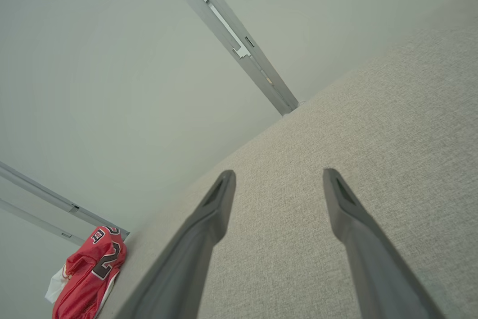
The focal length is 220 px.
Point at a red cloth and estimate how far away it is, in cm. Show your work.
Location: (94, 264)
Endpoints: (65, 265), (107, 286)
Size in pixels = √((107 − 65)² + (286 − 265)²) = 47 px
Actual size ≈ 9.3 cm
Distance from the camera = focal length × actual size ÷ size in pixels = 220 × 9.3 ÷ 47 = 43.5 cm
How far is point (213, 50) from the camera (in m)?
0.651
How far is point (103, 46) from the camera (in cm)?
62.2
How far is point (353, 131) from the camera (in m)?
0.274
